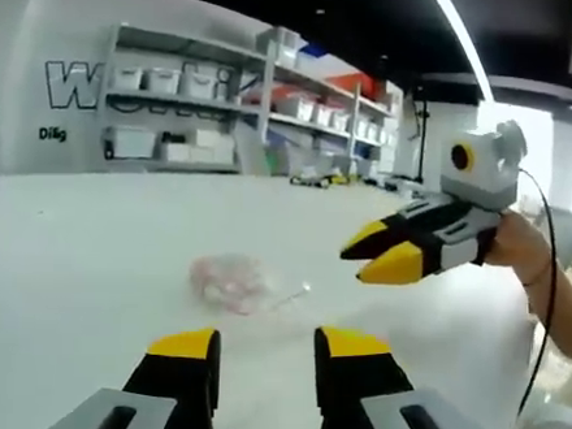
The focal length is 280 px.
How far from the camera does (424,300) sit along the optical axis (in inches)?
11.51

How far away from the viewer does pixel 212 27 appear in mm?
2845

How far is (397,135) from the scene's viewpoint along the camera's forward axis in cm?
445.5

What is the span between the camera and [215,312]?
0.740ft

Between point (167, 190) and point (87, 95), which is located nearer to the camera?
point (167, 190)

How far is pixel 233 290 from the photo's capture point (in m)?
0.267

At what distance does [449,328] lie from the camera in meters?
0.232

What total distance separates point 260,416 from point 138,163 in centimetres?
276.8

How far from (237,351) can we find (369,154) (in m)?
4.358

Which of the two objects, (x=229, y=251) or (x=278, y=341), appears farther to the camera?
(x=229, y=251)

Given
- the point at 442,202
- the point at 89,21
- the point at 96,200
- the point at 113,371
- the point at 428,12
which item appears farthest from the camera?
the point at 428,12

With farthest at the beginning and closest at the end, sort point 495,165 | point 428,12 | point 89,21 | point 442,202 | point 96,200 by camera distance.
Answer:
point 428,12 → point 89,21 → point 96,200 → point 442,202 → point 495,165

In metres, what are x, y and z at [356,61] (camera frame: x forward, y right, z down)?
(3.845, 1.178, -2.440)

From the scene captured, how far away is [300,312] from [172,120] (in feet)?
9.787

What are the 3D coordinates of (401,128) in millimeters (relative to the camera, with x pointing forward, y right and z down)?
(4382, 2042, -1500)

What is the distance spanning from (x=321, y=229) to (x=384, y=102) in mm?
4575

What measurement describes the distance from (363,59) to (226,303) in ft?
15.386

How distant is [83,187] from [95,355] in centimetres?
69.3

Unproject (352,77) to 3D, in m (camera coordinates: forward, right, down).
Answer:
(4.061, 1.138, -2.250)

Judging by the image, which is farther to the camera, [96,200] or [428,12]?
[428,12]

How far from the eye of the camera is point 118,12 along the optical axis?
209.7 cm

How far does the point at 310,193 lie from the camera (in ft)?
3.562

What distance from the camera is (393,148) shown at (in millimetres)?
4448
